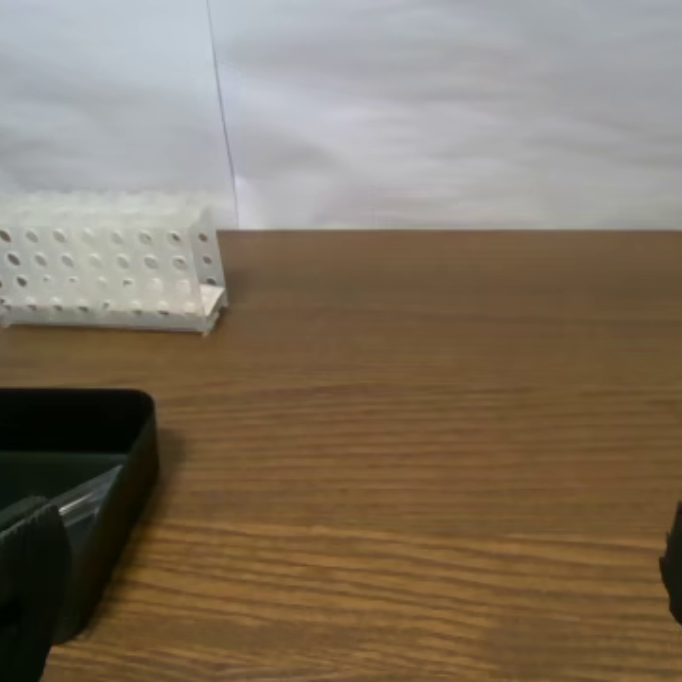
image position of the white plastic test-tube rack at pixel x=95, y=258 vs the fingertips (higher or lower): higher
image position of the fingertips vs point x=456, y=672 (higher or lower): higher
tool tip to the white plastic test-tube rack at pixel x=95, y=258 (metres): 0.428
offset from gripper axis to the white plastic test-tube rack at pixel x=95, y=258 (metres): left: 0.209; down: 0.088
